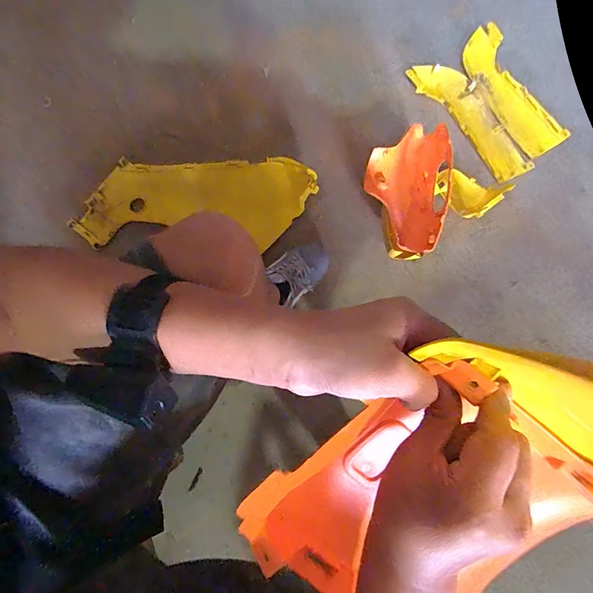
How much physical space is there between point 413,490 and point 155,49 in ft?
4.502

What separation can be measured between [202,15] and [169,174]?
56.4cm

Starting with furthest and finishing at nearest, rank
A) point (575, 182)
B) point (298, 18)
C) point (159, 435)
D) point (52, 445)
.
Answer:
point (298, 18) → point (575, 182) → point (159, 435) → point (52, 445)

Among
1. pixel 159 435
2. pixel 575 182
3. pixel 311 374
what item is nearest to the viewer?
pixel 311 374

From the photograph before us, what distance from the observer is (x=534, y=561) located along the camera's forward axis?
0.734 m

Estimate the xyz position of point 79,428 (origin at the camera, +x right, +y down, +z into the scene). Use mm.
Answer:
(-191, 116, 312)

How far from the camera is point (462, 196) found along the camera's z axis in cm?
90.0

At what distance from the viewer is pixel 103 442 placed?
32.5 centimetres

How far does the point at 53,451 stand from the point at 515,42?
4.626 ft

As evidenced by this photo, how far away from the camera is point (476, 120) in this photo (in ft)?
3.068

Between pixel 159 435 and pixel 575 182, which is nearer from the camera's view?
pixel 159 435

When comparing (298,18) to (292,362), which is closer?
(292,362)

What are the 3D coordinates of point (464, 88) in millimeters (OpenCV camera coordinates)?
(452, -561, 960)

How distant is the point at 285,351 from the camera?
22.0 cm

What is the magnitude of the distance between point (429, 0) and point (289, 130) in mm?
629

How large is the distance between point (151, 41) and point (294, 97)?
0.520m

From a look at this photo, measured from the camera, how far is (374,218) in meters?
0.862

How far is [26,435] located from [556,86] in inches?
53.29

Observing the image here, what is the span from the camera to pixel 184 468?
766 millimetres

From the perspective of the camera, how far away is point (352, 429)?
0.255 meters

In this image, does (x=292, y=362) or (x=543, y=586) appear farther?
(x=543, y=586)

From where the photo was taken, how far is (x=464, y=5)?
3.493ft

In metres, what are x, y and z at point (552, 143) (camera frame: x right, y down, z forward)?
(0.653, -0.389, 0.906)
